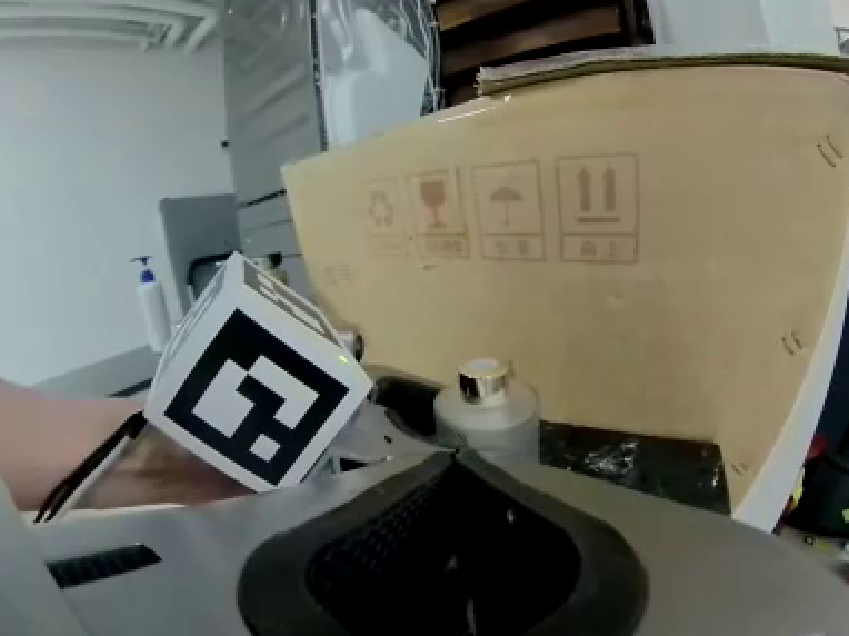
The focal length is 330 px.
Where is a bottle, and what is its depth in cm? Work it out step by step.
Location: (490, 410)
Endpoints: (437, 396), (538, 414)
Size in the image = sqrt((538 - 437)^2 + (414 - 396)^2) = 103 px
True size ≈ 5.9 cm
Distance from the camera = focal length * true size / size in the image = 330 * 5.9 / 103 = 18.9 cm
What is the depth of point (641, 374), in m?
0.23
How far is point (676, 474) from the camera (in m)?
0.20
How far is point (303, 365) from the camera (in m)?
0.11
